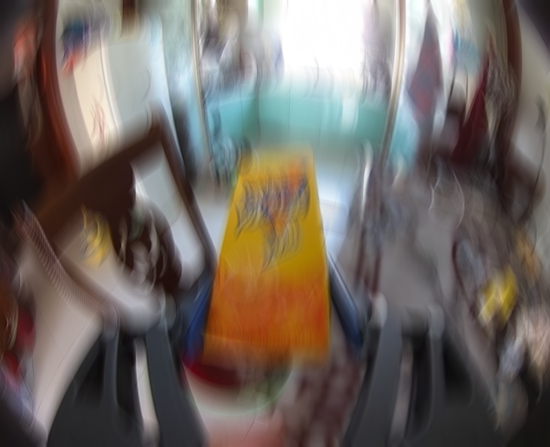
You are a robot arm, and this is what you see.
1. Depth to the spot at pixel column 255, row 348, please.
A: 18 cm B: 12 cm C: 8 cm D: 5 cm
C
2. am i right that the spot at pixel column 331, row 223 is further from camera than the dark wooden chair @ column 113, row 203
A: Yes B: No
A
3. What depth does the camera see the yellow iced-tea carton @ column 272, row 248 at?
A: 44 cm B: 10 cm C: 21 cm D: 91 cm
B
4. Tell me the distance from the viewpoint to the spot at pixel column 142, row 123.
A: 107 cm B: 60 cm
A
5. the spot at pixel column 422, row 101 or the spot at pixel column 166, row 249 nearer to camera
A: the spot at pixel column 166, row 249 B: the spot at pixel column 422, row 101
A
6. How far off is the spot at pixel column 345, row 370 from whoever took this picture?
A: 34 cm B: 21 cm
B
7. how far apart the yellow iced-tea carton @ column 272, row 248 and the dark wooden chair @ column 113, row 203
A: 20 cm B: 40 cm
B
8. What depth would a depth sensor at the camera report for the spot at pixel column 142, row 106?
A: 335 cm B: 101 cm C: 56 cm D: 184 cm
B
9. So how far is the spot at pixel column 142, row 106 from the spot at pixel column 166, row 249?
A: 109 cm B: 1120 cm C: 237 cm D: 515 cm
A
